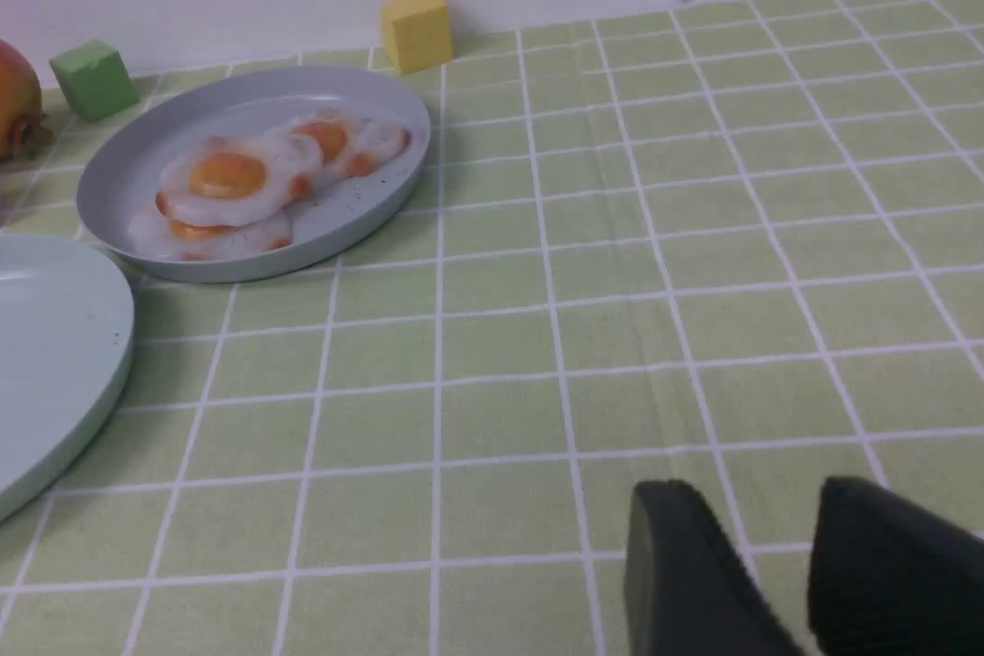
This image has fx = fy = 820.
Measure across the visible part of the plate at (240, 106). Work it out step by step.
Actual size ≈ 18.4 cm
Edges: (86, 227), (430, 122)
Size in pixels = √((430 - 86)² + (227 - 122)²) = 360 px
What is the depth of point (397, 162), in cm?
43.7
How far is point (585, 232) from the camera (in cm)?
37.7
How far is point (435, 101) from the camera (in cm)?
48.4
